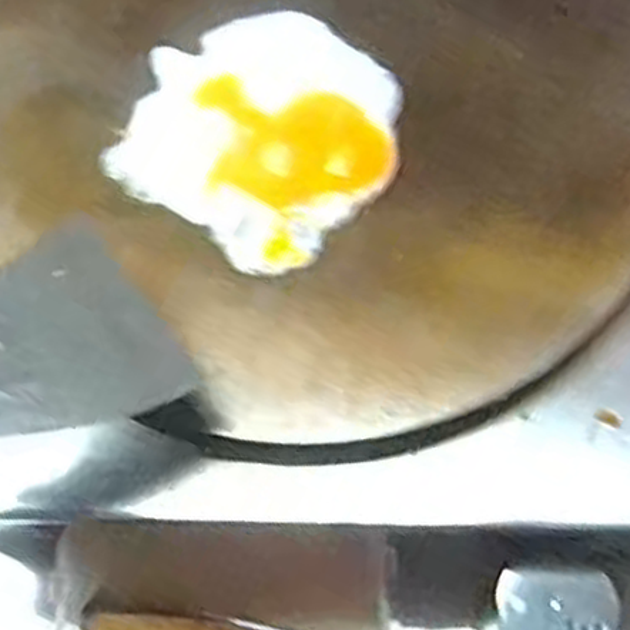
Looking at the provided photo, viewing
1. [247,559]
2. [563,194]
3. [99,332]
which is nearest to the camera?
[99,332]

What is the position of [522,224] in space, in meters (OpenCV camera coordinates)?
(0.101, -0.044, 0.498)

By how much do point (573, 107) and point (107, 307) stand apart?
0.856 ft

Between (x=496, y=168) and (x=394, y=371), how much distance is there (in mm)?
118

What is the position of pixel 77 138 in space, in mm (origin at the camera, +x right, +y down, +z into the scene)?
(-122, -90, 529)

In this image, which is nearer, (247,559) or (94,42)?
(94,42)

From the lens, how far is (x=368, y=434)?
47.4 cm

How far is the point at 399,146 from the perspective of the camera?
0.518 metres

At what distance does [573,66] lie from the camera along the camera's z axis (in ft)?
1.767

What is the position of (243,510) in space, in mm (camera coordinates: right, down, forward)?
(-35, 96, 501)

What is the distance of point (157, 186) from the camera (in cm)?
52.0

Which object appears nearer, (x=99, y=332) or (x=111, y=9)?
(x=99, y=332)

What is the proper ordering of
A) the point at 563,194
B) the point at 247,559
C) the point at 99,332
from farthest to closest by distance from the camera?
the point at 247,559
the point at 563,194
the point at 99,332

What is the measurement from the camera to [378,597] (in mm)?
600

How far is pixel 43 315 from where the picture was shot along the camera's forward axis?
434mm

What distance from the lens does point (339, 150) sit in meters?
0.514

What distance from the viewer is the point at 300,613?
2.004 feet

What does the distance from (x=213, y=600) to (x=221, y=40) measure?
325mm

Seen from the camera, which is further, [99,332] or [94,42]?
[94,42]

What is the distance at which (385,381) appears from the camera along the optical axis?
1.575ft

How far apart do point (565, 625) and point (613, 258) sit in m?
0.191

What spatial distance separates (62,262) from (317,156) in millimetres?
142

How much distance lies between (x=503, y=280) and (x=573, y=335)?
0.138ft
